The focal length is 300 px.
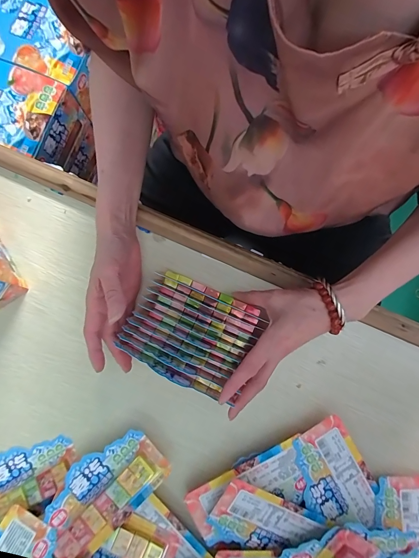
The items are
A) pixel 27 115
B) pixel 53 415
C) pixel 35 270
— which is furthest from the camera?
pixel 27 115

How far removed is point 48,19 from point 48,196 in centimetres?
30.5

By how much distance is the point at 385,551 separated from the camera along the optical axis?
30.2 centimetres

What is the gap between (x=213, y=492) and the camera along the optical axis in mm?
319

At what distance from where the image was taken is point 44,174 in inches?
15.65

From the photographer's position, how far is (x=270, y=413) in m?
0.347

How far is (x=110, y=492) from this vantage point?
12.38 inches

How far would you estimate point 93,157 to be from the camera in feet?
1.935

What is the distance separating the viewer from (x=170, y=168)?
493 millimetres

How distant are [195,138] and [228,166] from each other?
0.038 m

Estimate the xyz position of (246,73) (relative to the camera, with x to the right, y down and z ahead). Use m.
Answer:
(0.024, -0.131, 0.191)

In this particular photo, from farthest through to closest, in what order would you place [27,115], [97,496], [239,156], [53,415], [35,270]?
1. [27,115]
2. [35,270]
3. [53,415]
4. [97,496]
5. [239,156]

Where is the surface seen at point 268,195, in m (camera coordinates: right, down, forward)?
(0.056, -0.079, 0.284)

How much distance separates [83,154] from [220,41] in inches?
18.48

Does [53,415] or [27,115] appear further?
[27,115]

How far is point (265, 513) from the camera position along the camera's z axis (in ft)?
1.012

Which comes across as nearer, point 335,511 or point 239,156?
point 239,156

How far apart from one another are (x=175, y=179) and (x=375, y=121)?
35.7cm

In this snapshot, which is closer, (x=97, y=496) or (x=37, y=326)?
(x=97, y=496)

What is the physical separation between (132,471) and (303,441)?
0.189 metres

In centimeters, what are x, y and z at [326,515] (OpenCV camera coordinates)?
(12.8, 25.9, 32.2)

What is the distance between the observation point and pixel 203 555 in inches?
12.44

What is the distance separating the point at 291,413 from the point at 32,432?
0.307 metres
